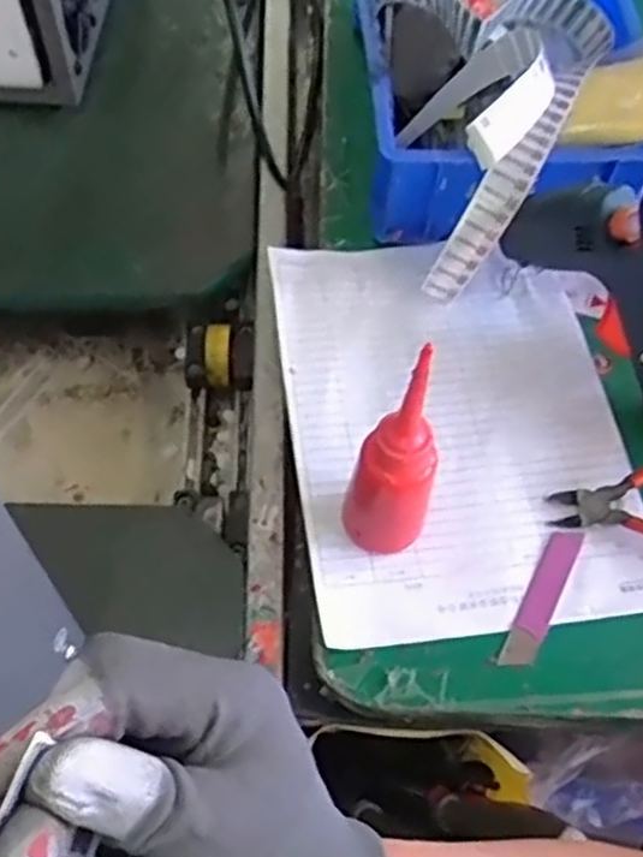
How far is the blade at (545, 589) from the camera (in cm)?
49.9
